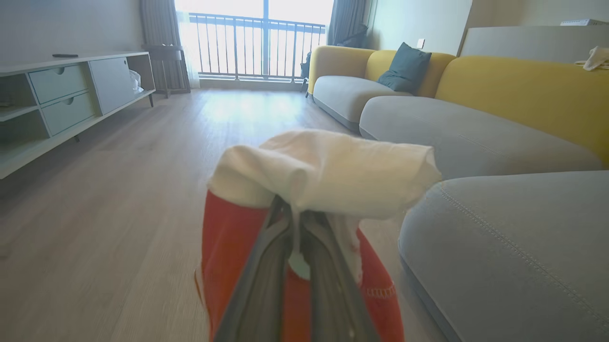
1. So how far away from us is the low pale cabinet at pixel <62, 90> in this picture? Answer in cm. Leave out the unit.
106.1
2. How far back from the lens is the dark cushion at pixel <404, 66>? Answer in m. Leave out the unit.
1.902
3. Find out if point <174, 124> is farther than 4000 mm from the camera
No
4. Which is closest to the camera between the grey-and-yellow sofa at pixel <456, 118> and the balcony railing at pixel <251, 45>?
grey-and-yellow sofa
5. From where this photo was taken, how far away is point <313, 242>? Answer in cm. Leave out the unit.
7.8
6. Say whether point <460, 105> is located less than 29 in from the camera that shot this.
No
